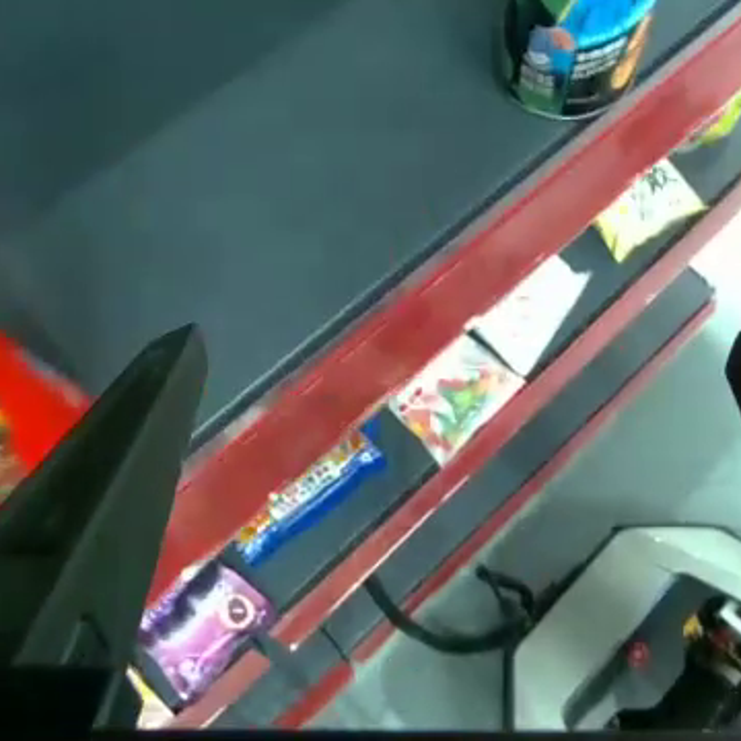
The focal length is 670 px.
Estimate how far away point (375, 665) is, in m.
1.077
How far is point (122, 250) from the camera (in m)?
0.285
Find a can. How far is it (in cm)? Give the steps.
Position in the image: (575, 40)
Endpoints: (503, 59), (639, 59)
Size in the image = 639 - 503 = 136 px
Actual size ≈ 5.8 cm
Depth = focal length × actual size / size in the image = 670 × 5.8 / 136 = 28.6 cm
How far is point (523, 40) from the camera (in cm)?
28.3
